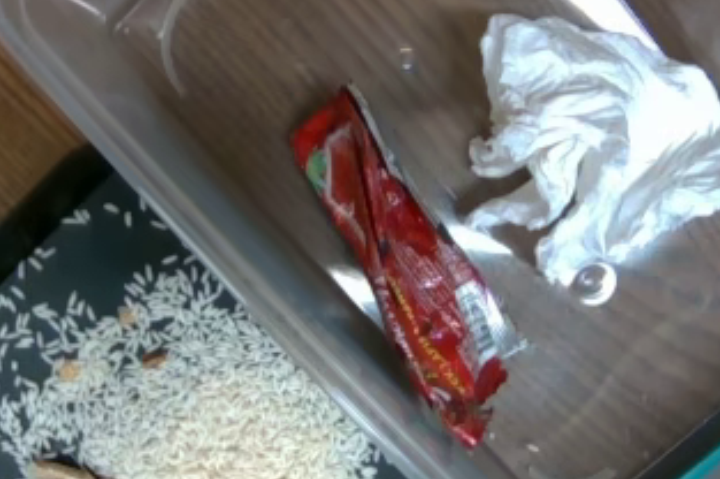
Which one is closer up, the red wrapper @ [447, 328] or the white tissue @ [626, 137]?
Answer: The white tissue
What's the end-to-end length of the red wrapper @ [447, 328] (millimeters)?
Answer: Roughly 131 mm
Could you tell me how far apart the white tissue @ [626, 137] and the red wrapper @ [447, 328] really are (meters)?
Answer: Roughly 0.095 m
